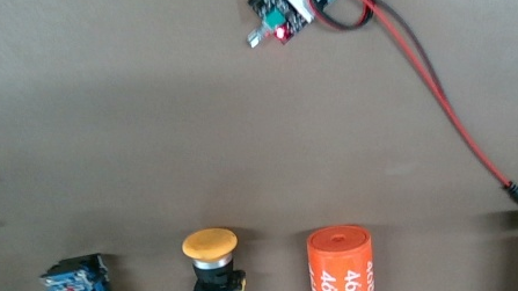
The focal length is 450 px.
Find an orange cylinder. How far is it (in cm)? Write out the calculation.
Position in the image: (343, 288)
Edge pixels: (311, 289), (375, 285)
Apparent size = √((375 − 311)² + (289 − 285)²) = 64 px
True size ≈ 4.6 cm
Depth = focal length × true size / apparent size = 450 × 4.6 / 64 = 32.3 cm
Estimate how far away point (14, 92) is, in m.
0.31
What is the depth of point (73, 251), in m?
0.35
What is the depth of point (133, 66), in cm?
30.3
